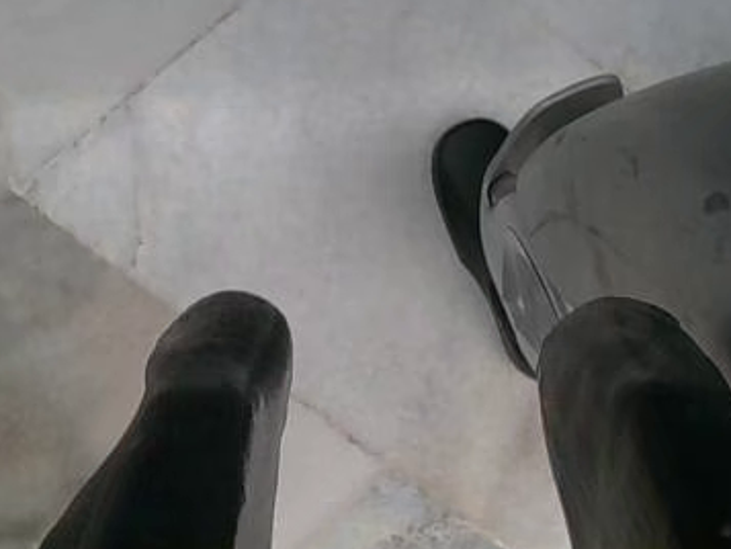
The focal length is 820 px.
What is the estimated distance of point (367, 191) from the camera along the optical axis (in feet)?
1.912

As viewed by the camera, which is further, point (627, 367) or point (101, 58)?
point (101, 58)

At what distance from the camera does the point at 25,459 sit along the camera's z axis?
0.624m

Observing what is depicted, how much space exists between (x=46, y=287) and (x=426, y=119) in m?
0.305

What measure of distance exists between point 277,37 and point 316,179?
10.0cm

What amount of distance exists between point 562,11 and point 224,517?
0.556 meters

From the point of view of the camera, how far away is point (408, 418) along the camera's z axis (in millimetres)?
608

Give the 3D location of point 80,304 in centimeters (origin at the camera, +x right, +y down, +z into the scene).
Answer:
(-21.2, 2.2, 60.3)

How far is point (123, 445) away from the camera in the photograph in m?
0.068

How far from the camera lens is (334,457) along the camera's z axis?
0.614 m

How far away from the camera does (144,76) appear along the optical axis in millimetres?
574

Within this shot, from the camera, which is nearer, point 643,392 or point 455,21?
point 643,392

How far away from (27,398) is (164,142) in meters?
0.225

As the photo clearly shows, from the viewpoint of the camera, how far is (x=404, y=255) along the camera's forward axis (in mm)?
589

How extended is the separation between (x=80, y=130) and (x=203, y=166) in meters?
0.092

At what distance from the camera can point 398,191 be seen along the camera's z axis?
1.910 feet

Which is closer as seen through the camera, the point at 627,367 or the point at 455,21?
the point at 627,367

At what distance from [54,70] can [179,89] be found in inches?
3.54

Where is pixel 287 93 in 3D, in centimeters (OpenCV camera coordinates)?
(-5.5, -12.6, 57.3)

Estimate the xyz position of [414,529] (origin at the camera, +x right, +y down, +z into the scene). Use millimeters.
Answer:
(38, 197, 621)

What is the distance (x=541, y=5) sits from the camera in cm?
56.0
